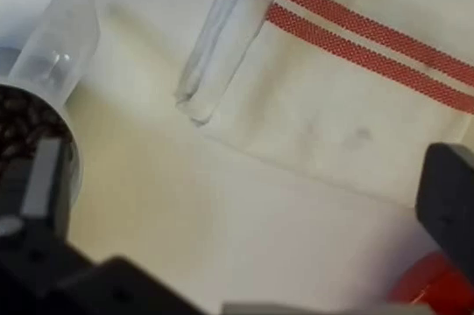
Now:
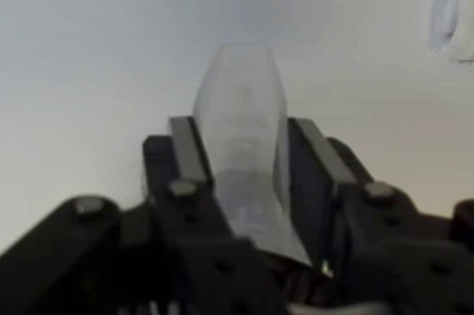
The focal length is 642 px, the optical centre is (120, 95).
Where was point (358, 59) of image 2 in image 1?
[109, 91]
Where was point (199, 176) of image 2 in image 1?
on the gripper
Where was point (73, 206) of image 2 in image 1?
on the gripper
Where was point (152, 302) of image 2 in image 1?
on the gripper
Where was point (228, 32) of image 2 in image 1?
out of view
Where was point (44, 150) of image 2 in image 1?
out of view
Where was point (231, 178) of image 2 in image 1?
moved
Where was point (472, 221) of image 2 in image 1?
on the gripper
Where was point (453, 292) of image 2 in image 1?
on the gripper
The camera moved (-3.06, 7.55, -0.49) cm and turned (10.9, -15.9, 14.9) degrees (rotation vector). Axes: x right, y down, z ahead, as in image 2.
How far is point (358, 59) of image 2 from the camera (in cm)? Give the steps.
Match in image 1: (109, 91)
Lens distortion: small
Corrected for the turn = (109, 91) rotated by (-10.9, 15.9, -14.9) degrees = (307, 195)
Shift in y = 195 - 59 = 136 px
Pixels from centre = 195 - 95 = 100 px
Depth = (focal length × move down - pixels from centre × move ahead) / shift = (642 × 7.55 - 100 × (-0.49)) / 136 = (4847.1 - (-49)) / 136 = 4896.1 / 136 = 36.0 cm
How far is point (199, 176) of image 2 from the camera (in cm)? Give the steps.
Match in image 1: it moves with the camera, so can't triangulate
Depth by eye ≈ 13.7 cm
